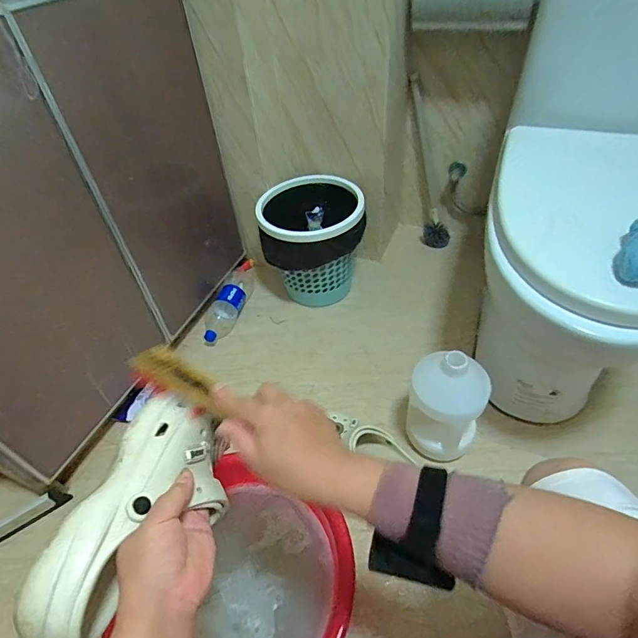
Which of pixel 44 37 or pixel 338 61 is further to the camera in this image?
pixel 338 61

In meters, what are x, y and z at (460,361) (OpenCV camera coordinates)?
(0.231, 0.070, 0.674)

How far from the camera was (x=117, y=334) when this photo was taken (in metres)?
0.873

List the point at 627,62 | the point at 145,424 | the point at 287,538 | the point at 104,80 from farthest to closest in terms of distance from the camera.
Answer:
the point at 627,62
the point at 104,80
the point at 287,538
the point at 145,424

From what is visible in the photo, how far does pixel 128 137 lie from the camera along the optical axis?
0.915 m

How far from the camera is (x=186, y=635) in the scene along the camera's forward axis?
0.989ft

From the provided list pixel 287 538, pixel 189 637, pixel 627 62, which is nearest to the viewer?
pixel 189 637

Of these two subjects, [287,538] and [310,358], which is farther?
[310,358]

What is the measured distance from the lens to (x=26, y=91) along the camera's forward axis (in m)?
0.601

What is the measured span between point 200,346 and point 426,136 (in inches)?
32.54

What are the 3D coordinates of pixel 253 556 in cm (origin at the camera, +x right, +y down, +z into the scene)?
(-10.9, 39.5, 68.6)

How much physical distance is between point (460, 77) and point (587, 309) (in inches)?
28.98

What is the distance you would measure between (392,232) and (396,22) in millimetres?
555

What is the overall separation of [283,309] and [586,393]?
735 millimetres

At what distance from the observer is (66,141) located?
0.667 meters

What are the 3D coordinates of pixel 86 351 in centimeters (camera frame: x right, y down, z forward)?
(-47.3, 6.7, 84.0)

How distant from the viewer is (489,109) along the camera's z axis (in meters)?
1.005

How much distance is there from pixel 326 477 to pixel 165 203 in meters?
0.885

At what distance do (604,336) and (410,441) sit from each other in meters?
0.429

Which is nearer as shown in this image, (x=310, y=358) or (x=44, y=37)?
(x=44, y=37)

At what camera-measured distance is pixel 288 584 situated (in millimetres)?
661

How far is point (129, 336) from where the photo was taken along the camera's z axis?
2.918 feet

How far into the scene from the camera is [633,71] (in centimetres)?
93.8
